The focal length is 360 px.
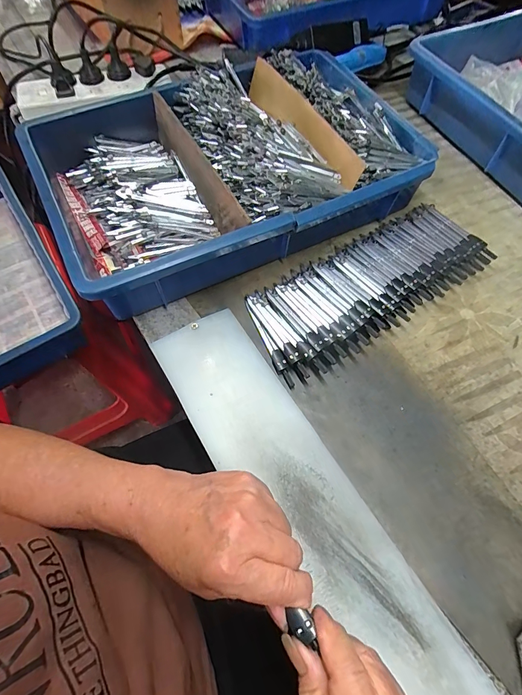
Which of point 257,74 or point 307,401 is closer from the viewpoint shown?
point 307,401

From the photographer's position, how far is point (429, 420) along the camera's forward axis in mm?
346

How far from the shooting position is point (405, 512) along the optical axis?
1.011ft

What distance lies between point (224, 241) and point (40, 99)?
38.7 cm

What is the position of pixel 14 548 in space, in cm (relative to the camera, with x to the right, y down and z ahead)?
(-14.3, 11.7, 20.8)

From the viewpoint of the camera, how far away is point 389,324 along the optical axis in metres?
0.387

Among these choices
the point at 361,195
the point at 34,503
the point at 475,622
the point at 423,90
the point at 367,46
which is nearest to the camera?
the point at 34,503

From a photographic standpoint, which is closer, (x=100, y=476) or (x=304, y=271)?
(x=100, y=476)

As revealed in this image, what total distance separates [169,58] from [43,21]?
0.221m

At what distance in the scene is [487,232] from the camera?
457 mm

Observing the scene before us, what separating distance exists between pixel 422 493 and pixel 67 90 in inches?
25.60

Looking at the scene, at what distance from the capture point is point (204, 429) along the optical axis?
33.1 centimetres

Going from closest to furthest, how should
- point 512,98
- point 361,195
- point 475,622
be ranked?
point 475,622 < point 361,195 < point 512,98

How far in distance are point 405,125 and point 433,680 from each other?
0.533 meters

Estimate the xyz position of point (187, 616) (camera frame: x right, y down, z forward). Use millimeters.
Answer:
(-62, 227, 303)

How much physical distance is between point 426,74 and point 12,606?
0.694 metres

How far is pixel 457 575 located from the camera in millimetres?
288

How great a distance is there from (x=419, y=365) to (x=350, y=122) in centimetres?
28.8

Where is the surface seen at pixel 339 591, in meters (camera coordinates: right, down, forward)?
(0.060, 0.186, 0.273)

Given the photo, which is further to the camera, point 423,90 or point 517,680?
point 423,90

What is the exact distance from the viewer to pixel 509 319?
1.312ft

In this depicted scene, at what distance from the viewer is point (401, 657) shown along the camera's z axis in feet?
0.841

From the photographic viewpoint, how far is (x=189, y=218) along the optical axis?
1.406 feet
